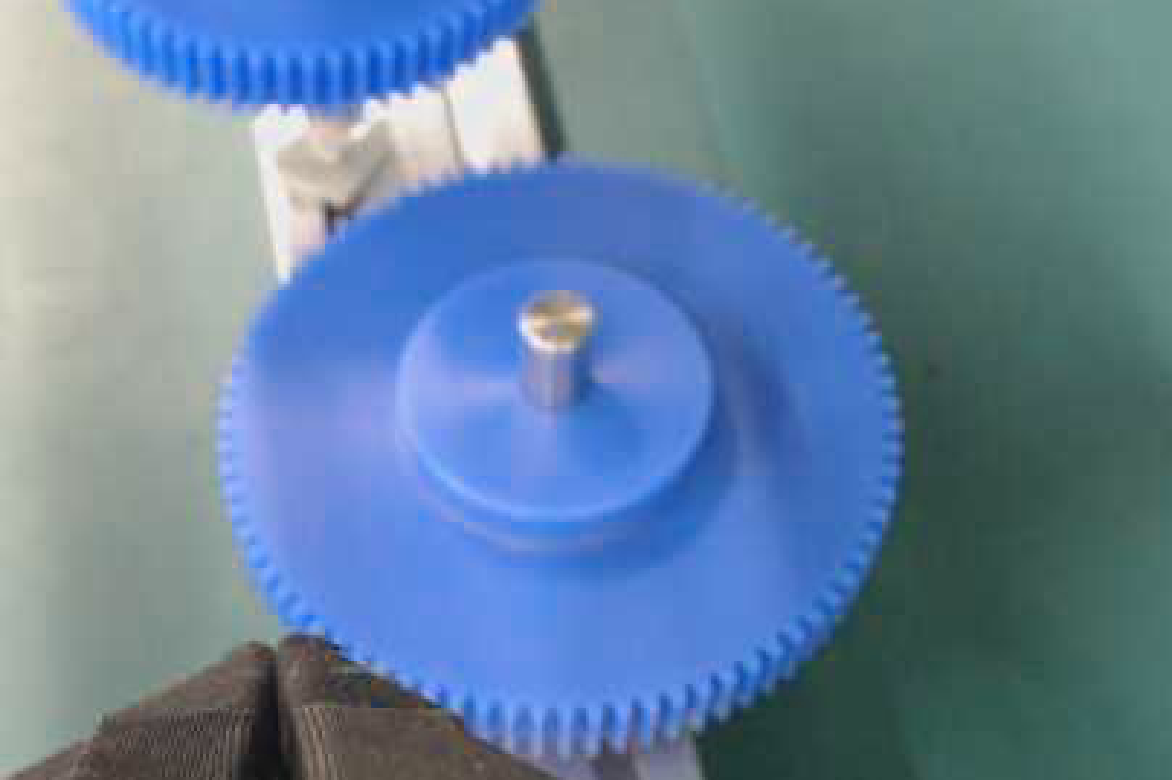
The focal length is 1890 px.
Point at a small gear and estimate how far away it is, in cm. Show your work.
Position in the image: (561, 433)
Edge pixels: (289, 286), (850, 602)
Apparent size = √((850 - 289)² + (602 - 286)²) = 644 px
Real size ≈ 11.7 cm
Depth = focal length · real size / apparent size = 1890 · 11.7 / 644 = 34.3 cm
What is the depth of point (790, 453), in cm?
32.8
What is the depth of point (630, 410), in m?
0.323
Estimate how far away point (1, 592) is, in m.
0.387
